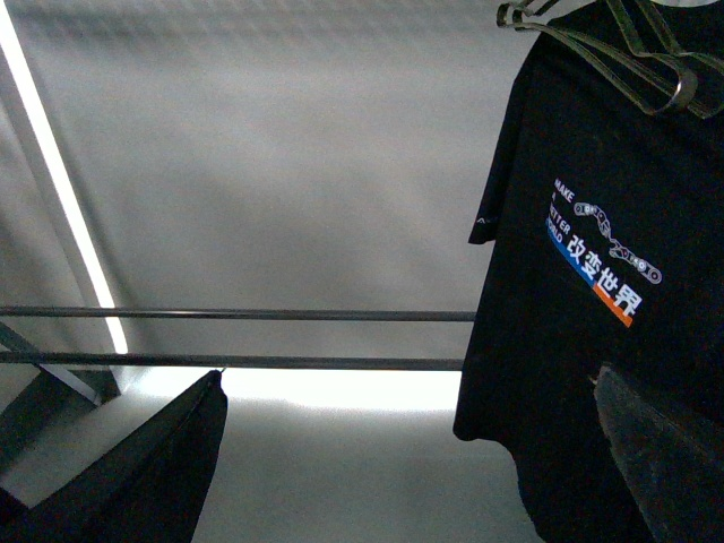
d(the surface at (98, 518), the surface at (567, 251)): 61cm
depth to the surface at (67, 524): 6cm
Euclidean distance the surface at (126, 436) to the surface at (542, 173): 62cm
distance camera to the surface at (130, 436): 7cm
